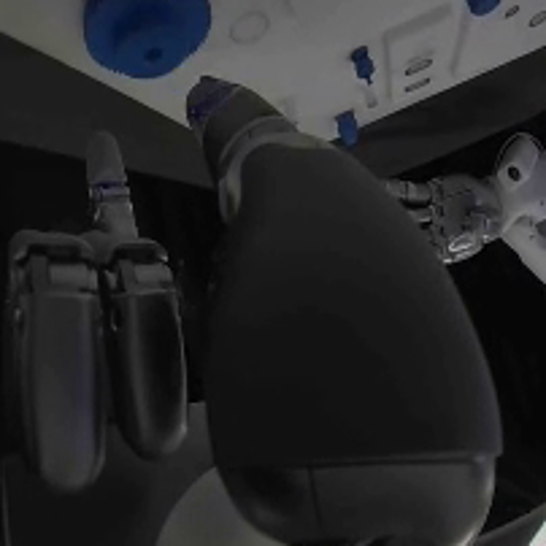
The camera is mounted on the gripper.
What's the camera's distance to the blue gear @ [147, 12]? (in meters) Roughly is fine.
0.13 m.

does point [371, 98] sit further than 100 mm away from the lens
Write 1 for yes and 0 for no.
1

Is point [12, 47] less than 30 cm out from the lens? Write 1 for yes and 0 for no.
1

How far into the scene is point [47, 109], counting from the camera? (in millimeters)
196 mm.

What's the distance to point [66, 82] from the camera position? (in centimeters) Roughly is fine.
18 cm.

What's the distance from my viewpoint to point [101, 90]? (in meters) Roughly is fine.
0.20 m.

